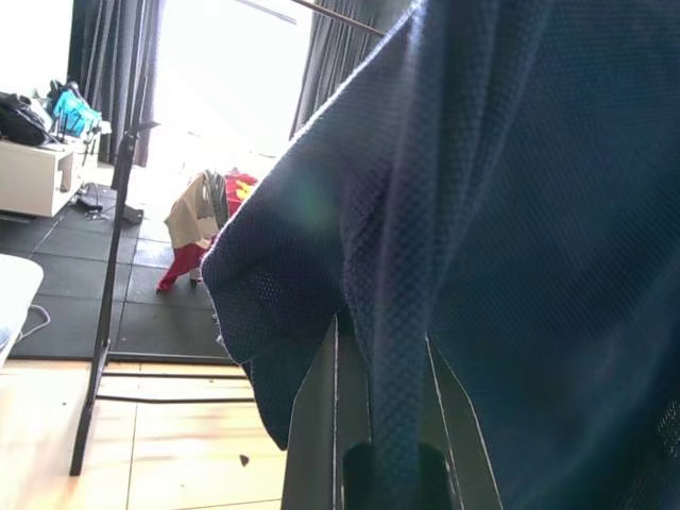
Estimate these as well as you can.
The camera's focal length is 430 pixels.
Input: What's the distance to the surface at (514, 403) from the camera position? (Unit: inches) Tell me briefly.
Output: It's about 4.2 in away.
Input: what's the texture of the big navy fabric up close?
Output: fine bumpy knit or mesh weave
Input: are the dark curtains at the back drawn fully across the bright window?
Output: No, they're open and bright light is coming through.
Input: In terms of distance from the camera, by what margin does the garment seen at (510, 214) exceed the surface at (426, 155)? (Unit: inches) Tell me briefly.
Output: By about 1.0 in.
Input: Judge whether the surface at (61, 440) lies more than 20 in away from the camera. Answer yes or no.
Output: yes
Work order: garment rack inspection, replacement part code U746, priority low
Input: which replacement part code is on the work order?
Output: U746
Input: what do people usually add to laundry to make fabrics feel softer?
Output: fabric softener
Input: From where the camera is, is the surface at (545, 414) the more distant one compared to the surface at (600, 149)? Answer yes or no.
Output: yes
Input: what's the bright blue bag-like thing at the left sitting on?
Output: a white cabinet
